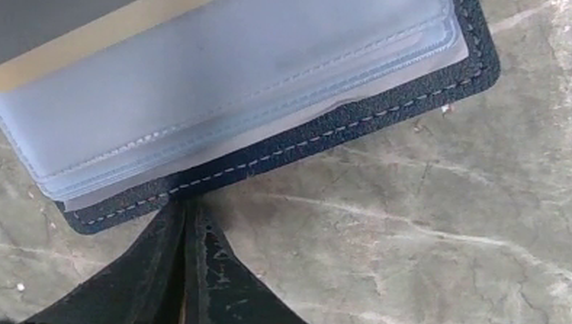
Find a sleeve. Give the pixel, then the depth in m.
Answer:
(224, 82), 0.124 m

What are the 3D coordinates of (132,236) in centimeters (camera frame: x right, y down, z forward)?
(-3.8, 1.9, 15.4)

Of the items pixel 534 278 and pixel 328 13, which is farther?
pixel 534 278

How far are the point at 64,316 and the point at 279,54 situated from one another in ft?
0.213

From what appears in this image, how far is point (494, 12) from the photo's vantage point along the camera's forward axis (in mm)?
129

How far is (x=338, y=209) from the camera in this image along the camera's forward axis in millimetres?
149

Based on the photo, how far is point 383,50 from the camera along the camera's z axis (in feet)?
0.399

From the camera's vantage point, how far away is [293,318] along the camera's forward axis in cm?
8.3

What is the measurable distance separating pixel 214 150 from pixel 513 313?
0.085 metres

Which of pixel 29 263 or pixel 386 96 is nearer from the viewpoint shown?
pixel 386 96

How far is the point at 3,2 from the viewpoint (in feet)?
0.381

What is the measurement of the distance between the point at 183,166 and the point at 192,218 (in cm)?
1.3

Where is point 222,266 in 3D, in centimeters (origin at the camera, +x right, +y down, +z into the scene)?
(-1.0, 1.7, 10.2)

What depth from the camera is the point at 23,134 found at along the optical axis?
130 millimetres

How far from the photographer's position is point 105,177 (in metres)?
0.136

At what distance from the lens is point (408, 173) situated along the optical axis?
14.5cm

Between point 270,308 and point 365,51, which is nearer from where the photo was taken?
point 270,308

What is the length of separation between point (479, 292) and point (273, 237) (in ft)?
0.169
